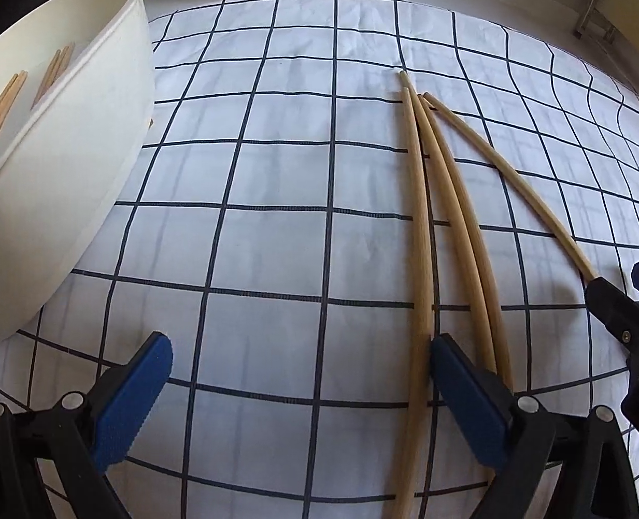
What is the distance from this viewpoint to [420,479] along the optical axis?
9.6 centimetres

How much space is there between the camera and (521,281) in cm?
12.6

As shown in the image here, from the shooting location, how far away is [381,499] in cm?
9.3

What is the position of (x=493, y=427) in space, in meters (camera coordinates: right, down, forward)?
(0.046, 0.044, 0.066)

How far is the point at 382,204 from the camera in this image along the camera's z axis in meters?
0.136

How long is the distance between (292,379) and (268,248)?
0.053 metres

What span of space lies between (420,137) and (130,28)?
0.492 ft

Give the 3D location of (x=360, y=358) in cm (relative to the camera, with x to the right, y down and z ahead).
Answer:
(1.6, 3.7, 11.3)

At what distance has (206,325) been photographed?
115 mm

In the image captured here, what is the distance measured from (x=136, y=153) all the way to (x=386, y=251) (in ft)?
0.422

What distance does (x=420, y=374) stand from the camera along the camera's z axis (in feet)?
0.360

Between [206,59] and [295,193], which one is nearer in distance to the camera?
[295,193]

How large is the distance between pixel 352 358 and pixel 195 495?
0.083 meters

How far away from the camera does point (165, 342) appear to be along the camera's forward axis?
100 mm

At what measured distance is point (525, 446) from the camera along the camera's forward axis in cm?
5.2

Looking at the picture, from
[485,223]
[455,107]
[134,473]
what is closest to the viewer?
[134,473]

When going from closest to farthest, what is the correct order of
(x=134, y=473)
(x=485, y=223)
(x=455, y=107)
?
(x=134, y=473), (x=485, y=223), (x=455, y=107)

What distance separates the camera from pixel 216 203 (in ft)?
0.443

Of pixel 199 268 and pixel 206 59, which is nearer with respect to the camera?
pixel 199 268

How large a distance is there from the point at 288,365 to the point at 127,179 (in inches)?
4.86

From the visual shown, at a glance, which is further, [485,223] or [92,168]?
[485,223]

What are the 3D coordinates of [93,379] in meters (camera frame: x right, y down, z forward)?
(-0.097, 0.054, 0.104)

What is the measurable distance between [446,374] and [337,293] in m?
0.051
